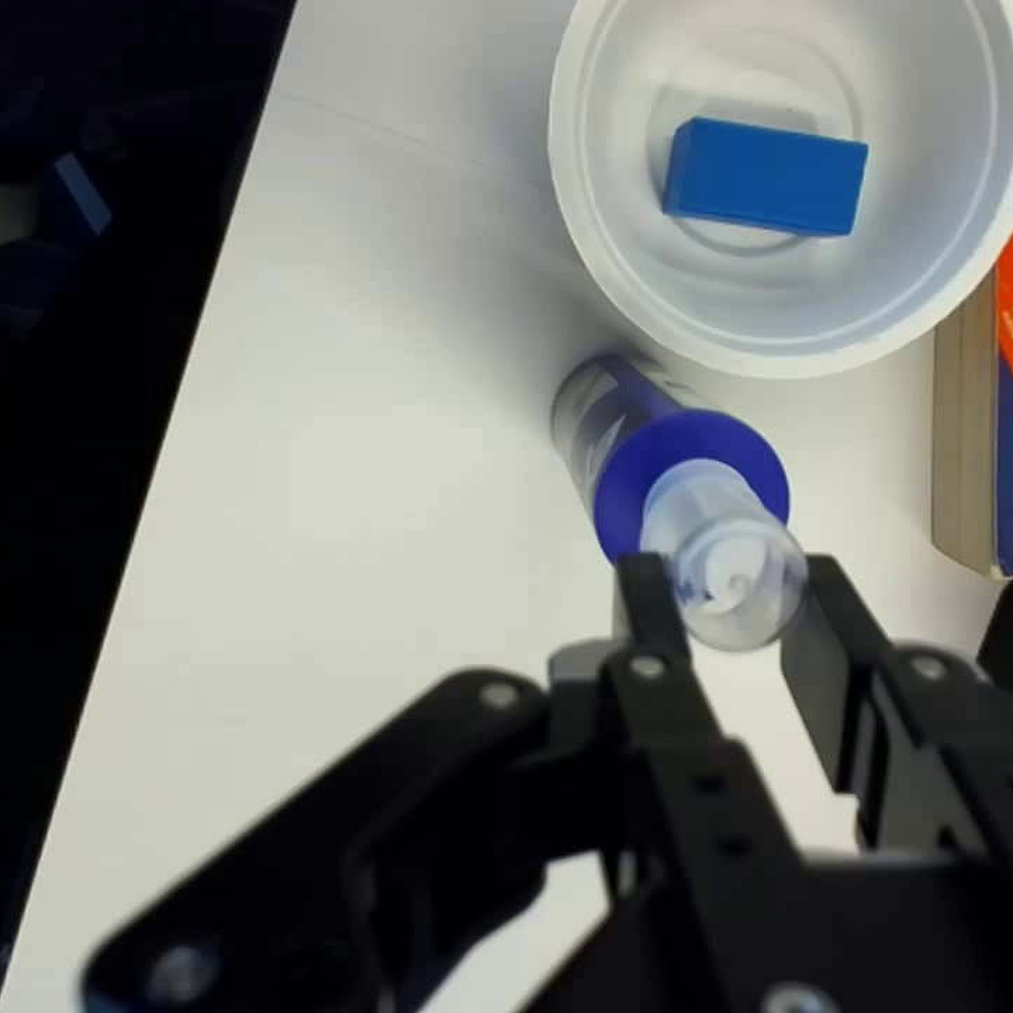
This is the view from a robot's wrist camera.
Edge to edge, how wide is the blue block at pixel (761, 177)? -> Probably around 31 millimetres.
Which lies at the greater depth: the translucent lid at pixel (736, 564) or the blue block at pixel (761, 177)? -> Looks like the blue block.
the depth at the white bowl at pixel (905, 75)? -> It's 356 millimetres away.
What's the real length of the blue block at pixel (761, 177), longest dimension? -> Around 64 millimetres, longest side.
